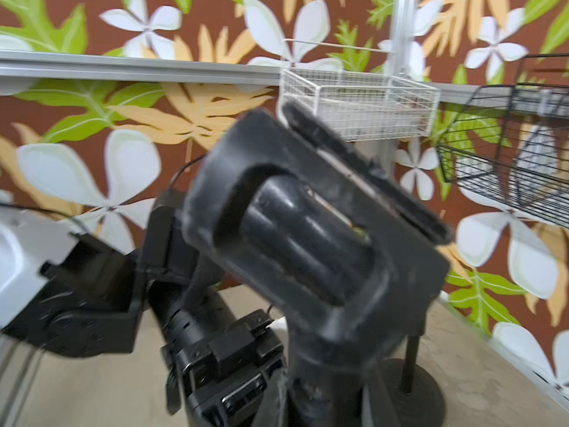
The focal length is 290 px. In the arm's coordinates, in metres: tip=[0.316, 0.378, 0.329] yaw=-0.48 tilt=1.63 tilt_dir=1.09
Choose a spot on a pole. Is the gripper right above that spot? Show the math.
Pole: pixel (321, 410)
Going straight down, the gripper lands at: (318, 385)
Offset right in the picture ≈ 0.000 m
Offset up in the picture ≈ -0.019 m
Picture right, in the arm's axes = (cos(yaw), sin(yaw)) = (cos(-0.48), sin(-0.48)) = (0.887, -0.462)
Picture up, in the arm's axes = (-sin(yaw), cos(yaw)) = (0.462, 0.887)
Move = offset right × picture right + offset up × picture up = 0.000 × (0.887, -0.462) + (-0.019) × (0.462, 0.887) = (-0.009, -0.017) m
Target = tip + move = (0.316, 0.378) + (-0.009, -0.017) = (0.307, 0.361) m
Distance to move = √((-0.009)² + (-0.017)²) = 0.019 m
Lined up (within 0.02 m)? 0.019 < 0.02, so yes
